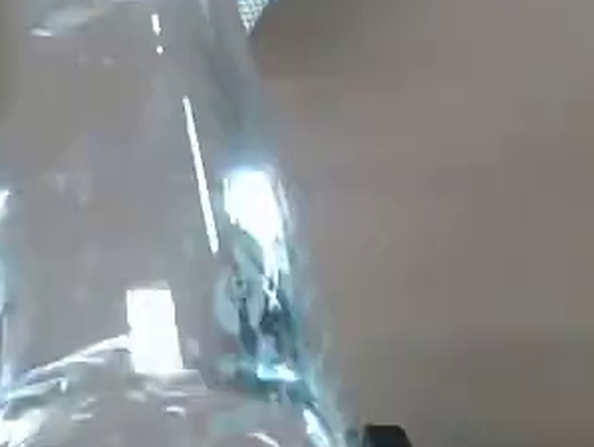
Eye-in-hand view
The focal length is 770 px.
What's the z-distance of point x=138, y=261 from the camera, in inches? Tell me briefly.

The depth of point x=138, y=261 is 10.3 inches.

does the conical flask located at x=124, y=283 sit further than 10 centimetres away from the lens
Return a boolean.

true

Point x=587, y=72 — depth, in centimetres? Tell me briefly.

The estimated depth of point x=587, y=72 from the camera is 41.2 centimetres.

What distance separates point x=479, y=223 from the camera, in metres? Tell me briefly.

From the viewpoint of this photo, point x=479, y=223 is 0.438 metres away.

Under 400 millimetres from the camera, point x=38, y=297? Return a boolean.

true

